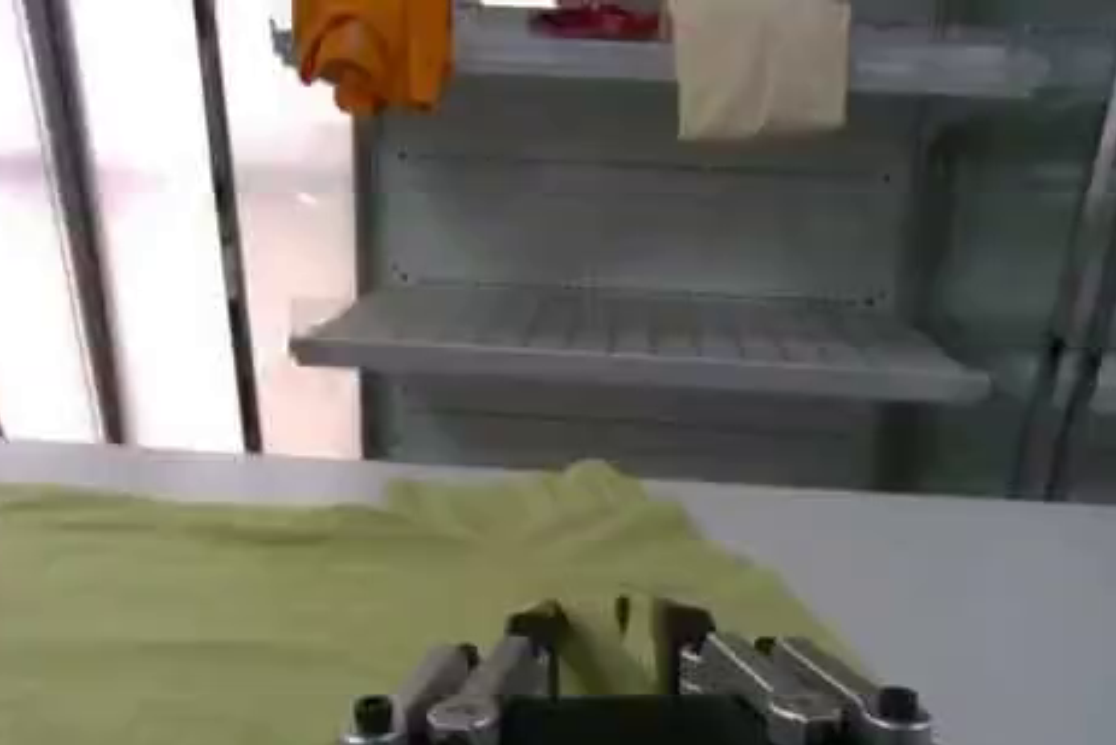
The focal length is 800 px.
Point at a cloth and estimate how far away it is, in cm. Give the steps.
Position in the image: (760, 54)
Opposite edges: (676, 69), (847, 69)
Size in the image = 847 − 676 = 171 px
True size ≈ 19.4 cm
Distance = focal length × true size / size in the image = 800 × 19.4 / 171 = 90.8 cm
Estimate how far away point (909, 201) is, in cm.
128.2
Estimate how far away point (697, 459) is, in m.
1.424
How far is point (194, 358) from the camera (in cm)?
173.3
